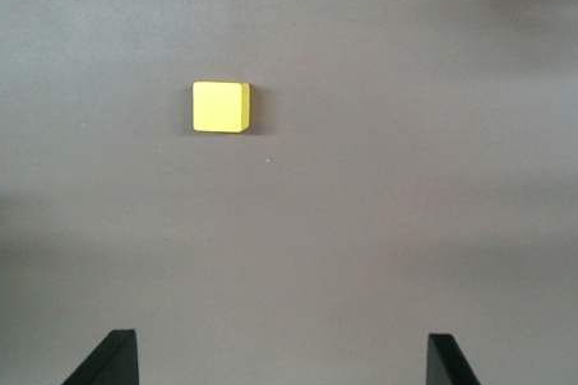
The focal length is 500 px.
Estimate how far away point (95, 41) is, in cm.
54.0
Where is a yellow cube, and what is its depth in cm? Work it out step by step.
Location: (221, 103)
Endpoints: (221, 82), (221, 131)
Span in pixels = 131 - 82 = 49 px
Physical span ≈ 5.0 cm
Depth = focal length × physical span / span in pixels = 500 × 5.0 / 49 = 51.0 cm
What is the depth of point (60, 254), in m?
0.585
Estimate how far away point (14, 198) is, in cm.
57.5
